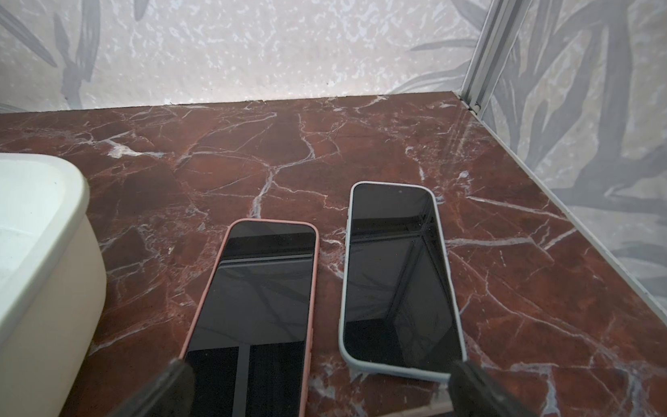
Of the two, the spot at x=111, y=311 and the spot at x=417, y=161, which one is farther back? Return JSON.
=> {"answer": "spot at x=417, y=161"}
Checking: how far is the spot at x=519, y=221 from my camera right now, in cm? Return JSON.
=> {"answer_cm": 24.7}
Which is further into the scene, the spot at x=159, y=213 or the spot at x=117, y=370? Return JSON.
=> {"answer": "spot at x=159, y=213"}
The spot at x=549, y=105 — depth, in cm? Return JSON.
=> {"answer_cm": 34.3}
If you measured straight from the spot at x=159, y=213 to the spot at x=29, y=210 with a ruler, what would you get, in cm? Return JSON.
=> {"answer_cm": 8.0}
